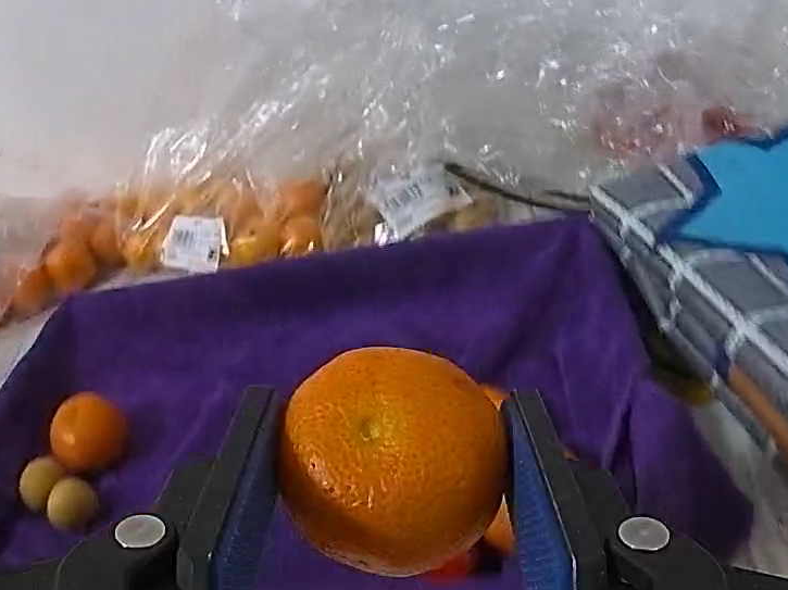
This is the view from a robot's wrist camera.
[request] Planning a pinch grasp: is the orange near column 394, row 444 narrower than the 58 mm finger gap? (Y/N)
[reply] Y.
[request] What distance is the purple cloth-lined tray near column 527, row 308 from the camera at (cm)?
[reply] The purple cloth-lined tray near column 527, row 308 sits about 31.9 cm away.
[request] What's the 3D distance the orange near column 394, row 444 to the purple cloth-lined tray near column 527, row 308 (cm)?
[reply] About 22.8 cm.
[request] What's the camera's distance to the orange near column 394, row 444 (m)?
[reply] The orange near column 394, row 444 sits about 0.101 m away.
